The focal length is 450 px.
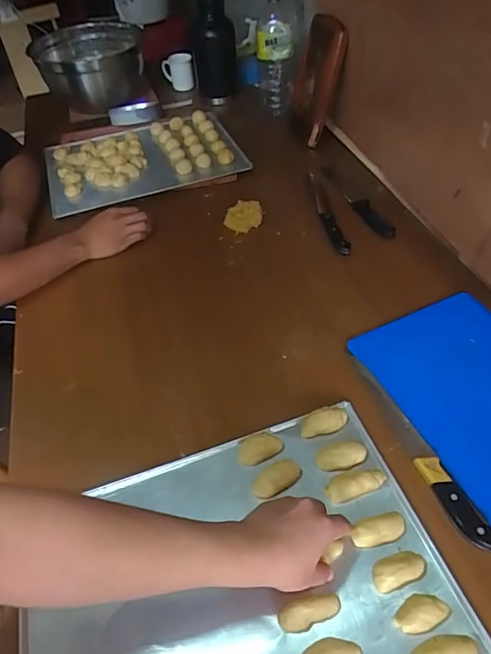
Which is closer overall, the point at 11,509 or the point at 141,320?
the point at 11,509

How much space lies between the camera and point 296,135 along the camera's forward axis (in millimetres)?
1146

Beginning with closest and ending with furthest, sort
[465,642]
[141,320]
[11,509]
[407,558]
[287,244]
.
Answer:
[11,509] < [465,642] < [407,558] < [141,320] < [287,244]

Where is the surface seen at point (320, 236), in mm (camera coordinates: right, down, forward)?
(145, -176, 876)

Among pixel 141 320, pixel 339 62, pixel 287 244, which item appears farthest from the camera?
pixel 339 62

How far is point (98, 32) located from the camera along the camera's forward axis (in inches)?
45.79

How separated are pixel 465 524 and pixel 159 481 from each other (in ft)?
1.198

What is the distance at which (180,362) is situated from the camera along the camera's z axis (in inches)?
28.62

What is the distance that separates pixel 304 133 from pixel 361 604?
99.7 centimetres

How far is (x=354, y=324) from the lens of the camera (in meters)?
0.740

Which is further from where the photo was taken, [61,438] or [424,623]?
[61,438]

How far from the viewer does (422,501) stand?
1.788 ft

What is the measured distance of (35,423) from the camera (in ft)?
2.153

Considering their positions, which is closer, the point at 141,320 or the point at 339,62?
the point at 141,320

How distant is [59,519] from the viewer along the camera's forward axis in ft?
1.071

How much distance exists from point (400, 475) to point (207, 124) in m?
0.919

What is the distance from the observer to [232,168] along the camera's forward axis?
3.276 ft

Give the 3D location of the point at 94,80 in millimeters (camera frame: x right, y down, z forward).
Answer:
(-362, -593, 1088)

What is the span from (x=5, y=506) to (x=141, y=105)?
1104 mm

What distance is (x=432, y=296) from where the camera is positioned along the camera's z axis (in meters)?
0.791

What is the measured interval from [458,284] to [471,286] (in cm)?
2.0

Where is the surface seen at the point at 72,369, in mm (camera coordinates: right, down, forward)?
(-275, 67, 718)

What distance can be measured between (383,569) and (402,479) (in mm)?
118
